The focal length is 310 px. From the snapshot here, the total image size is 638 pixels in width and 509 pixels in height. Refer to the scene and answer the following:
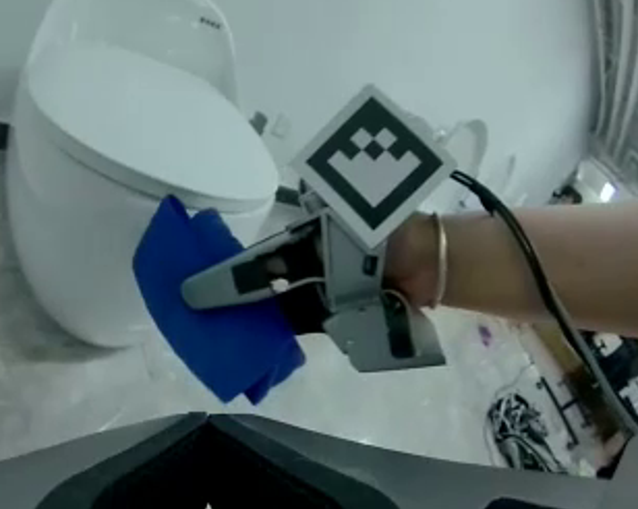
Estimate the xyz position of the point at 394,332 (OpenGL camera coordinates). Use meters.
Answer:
(0.046, -0.046, -0.194)

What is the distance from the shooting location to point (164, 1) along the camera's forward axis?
0.468 meters

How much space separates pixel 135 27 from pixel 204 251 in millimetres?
550

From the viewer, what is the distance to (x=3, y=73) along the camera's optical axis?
1.600 ft

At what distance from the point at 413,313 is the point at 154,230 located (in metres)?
0.195

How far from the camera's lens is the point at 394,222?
156 millimetres

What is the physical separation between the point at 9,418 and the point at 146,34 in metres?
0.740

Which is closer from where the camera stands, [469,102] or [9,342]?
[9,342]

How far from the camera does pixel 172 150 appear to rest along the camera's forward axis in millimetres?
307

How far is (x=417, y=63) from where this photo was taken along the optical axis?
1.460 meters

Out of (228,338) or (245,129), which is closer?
(228,338)

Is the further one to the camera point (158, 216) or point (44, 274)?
point (44, 274)

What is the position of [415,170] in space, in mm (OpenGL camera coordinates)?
(47, 40, -156)

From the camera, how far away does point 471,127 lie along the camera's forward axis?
126.4 cm

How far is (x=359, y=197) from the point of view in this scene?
0.157 metres

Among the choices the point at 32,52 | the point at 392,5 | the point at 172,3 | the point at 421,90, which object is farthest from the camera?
the point at 421,90

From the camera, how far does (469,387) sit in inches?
57.70

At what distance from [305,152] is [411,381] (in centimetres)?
118.0

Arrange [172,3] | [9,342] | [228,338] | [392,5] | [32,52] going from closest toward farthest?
1. [228,338]
2. [32,52]
3. [9,342]
4. [172,3]
5. [392,5]

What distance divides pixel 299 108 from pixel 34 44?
1.075m

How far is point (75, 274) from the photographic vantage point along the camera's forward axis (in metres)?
0.308

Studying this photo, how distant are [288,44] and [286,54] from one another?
0.128 ft

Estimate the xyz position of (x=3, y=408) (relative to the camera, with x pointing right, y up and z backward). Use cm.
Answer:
(-45.0, -24.5, -27.5)
